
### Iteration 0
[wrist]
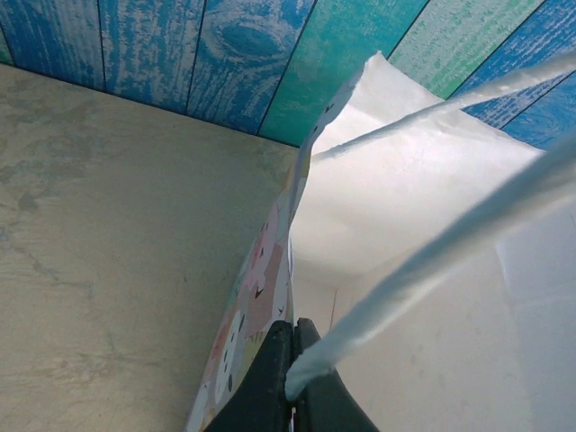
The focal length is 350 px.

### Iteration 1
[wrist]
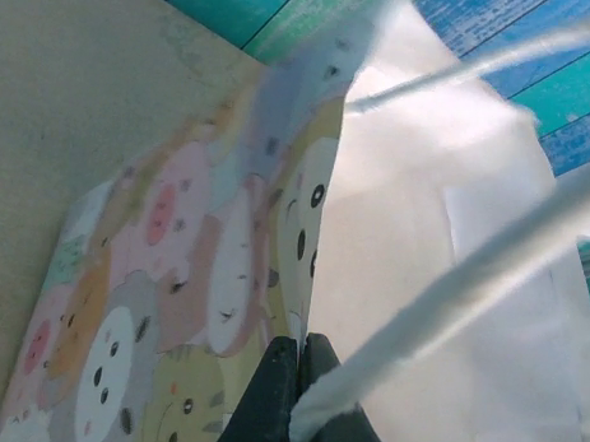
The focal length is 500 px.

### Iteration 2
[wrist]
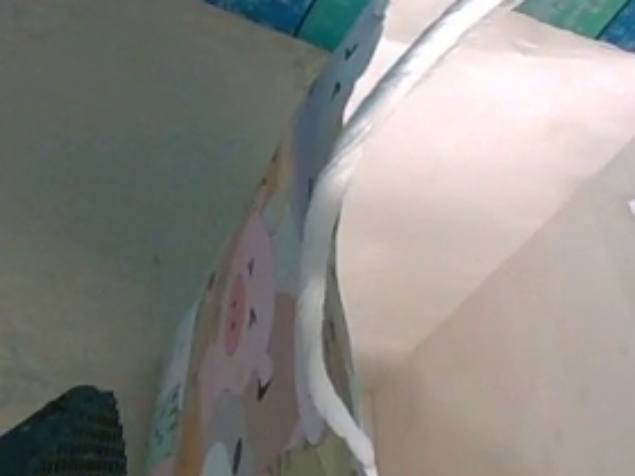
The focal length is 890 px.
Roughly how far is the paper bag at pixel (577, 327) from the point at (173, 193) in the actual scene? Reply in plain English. That's roughly 0.247 meters.
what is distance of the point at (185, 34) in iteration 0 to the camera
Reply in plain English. I'd estimate 0.353 meters.
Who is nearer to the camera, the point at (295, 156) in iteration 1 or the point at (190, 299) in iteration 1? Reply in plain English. I'd say the point at (295, 156) in iteration 1.
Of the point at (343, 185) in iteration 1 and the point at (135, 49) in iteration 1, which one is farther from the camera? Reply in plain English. The point at (135, 49) in iteration 1 sits farther back.
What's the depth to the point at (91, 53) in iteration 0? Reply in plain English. Somewhere near 0.375 meters.
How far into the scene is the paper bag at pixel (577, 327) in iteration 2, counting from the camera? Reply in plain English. Somewhere near 0.330 meters.
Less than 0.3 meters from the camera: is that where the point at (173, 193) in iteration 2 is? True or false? False
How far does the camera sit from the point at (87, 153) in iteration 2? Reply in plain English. Close to 0.485 meters.
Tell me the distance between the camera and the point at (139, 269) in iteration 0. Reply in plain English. About 0.331 meters.
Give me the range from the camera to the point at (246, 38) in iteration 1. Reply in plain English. Roughly 0.532 meters from the viewpoint.
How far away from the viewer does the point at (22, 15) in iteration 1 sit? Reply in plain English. Maybe 0.370 meters.
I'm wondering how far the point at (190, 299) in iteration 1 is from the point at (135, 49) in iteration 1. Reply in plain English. I'd say 0.346 meters.
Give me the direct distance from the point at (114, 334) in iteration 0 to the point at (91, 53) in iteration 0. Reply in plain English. That's roughly 0.294 meters.
